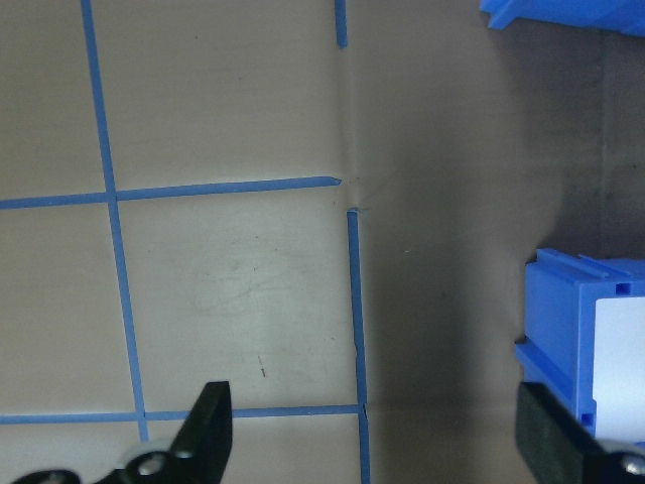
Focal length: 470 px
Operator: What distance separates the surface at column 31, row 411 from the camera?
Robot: The depth is 52 centimetres.
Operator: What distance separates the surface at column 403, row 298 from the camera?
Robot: The depth is 47 centimetres.
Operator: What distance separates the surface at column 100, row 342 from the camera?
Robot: The depth is 50 centimetres.
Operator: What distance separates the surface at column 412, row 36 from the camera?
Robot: The depth is 43 centimetres.
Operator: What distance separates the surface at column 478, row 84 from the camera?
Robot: The depth is 44 centimetres.
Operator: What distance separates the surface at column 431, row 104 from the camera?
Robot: The depth is 44 centimetres.
